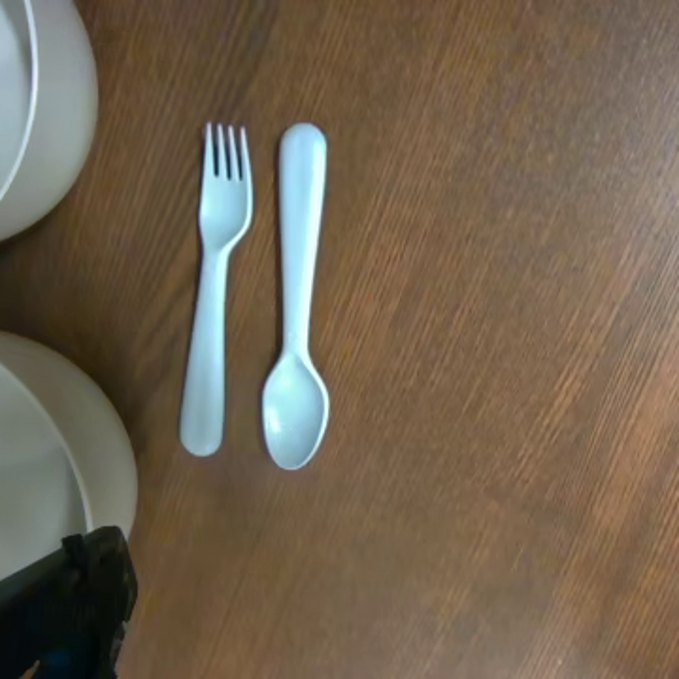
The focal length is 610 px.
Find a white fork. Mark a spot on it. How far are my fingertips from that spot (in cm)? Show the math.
Where the fingertips would meet: at (425, 562), depth ~ 9.5 cm
White fork: at (215, 283), depth ~ 29.2 cm
Forward = object depth - fingertip depth = 29.2 - 9.5 = 19.7 cm
Right of the fingertips ~ -10.0 cm
Down from the fingertips ~ -6.0 cm
Total distance = sqrt(forward**2 + right**2 + down**2) = sqrt(19.7**2 + (-10.0)**2 + (-6.0)**2) = 22.9 cm
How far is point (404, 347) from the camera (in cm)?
29.3
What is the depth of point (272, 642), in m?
0.328
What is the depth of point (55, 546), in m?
0.333
